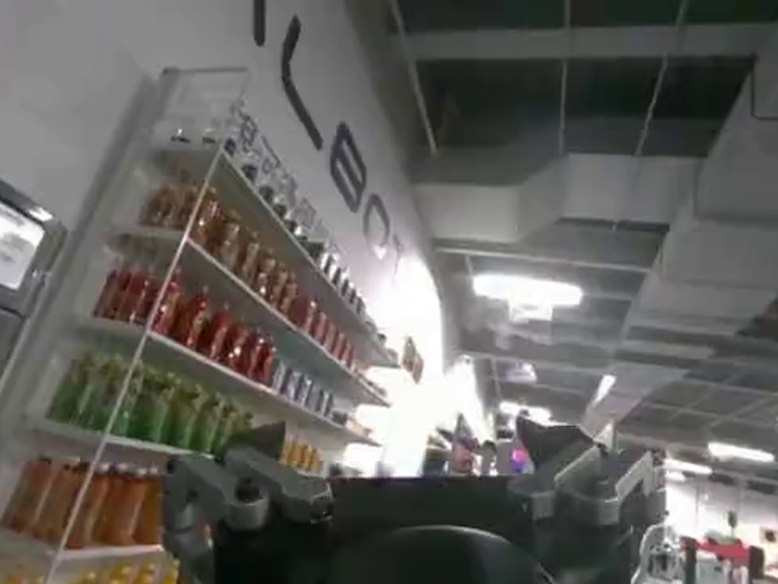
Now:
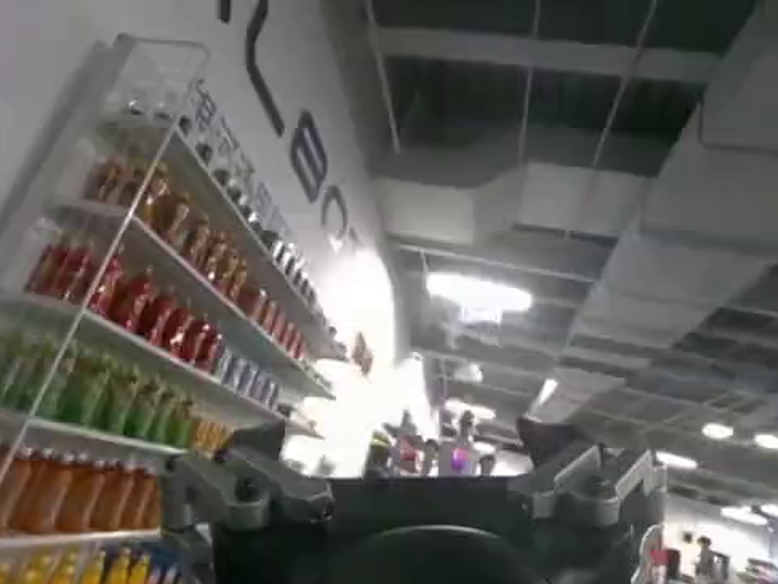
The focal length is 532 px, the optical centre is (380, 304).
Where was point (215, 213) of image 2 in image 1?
[262, 230]
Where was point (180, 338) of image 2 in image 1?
[237, 353]
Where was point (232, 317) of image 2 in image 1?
[285, 330]
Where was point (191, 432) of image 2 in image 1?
hidden
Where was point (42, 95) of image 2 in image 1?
[99, 131]
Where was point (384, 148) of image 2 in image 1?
[422, 153]
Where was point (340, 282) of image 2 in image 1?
[386, 289]
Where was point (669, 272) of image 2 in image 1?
[728, 256]
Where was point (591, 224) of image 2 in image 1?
[640, 212]
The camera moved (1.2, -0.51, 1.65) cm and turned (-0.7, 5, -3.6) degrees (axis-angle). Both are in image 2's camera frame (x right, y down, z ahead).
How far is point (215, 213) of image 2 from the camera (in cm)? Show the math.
In image 1: (262, 230)
Lens distortion: small
With the camera's turn undone = (262, 230) rotated by (0.7, -5, 3.6) degrees = (217, 213)
Disparity in x = 217 − 215 = 2 px, too small to triangulate
Depth ≈ 219.4 cm
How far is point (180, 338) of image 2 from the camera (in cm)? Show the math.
In image 1: (237, 353)
Lens distortion: small
With the camera's turn undone = (237, 353) rotated by (0.7, -5, 3.6) degrees = (183, 337)
Disparity in x = 183 − 180 = 3 px, too small to triangulate
Depth ≈ 215.5 cm
